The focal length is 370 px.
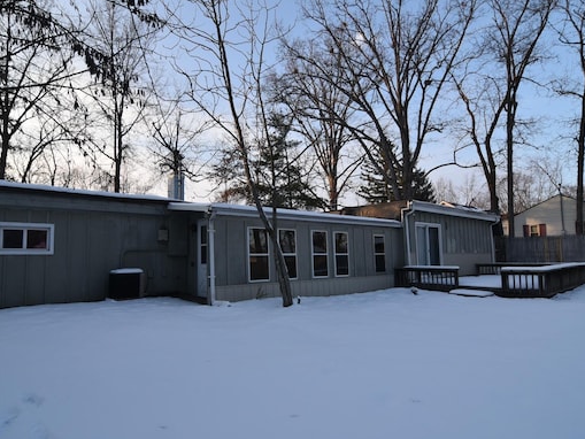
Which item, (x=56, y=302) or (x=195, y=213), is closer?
(x=56, y=302)

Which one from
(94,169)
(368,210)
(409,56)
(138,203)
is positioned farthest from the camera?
(409,56)

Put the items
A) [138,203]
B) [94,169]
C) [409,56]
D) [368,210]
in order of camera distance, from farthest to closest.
[409,56] > [368,210] > [138,203] > [94,169]

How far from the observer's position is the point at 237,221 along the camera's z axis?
8.97 m

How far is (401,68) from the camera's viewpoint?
63.9 feet

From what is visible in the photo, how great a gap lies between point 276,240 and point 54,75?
5190 mm

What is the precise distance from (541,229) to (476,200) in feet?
46.4

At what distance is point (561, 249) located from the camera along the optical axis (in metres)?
18.8

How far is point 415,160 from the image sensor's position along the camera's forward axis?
20078 millimetres

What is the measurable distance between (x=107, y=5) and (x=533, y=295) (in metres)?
11.1

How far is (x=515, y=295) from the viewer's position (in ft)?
32.3

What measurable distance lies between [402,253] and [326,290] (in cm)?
381

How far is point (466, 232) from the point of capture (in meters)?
15.5

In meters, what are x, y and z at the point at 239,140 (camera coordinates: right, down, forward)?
(-1.25, -1.84, 8.76)

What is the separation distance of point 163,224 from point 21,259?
313 centimetres

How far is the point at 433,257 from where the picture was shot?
1406cm

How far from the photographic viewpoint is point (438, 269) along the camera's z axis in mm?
11472

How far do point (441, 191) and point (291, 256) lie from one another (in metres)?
39.6

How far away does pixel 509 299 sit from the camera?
9.62 metres

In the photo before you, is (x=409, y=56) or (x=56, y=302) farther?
(x=409, y=56)

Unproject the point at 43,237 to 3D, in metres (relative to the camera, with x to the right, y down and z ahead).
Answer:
(-5.19, 0.37, 7.52)

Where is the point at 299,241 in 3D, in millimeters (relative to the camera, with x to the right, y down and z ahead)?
(175, 616, 10135)

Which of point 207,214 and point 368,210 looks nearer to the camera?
point 207,214
